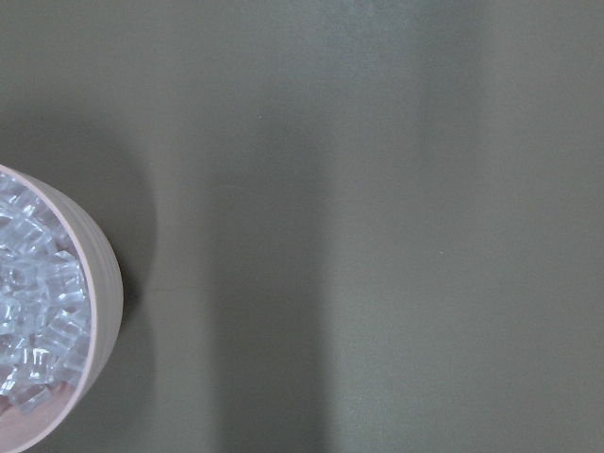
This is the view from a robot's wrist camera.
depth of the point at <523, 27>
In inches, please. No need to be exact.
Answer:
13 in
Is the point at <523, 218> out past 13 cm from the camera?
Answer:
yes
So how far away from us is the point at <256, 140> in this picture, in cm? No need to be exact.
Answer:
35 cm
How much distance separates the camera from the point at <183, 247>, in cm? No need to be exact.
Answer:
36 cm
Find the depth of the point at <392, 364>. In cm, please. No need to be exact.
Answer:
34 cm
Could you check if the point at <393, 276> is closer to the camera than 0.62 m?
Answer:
yes
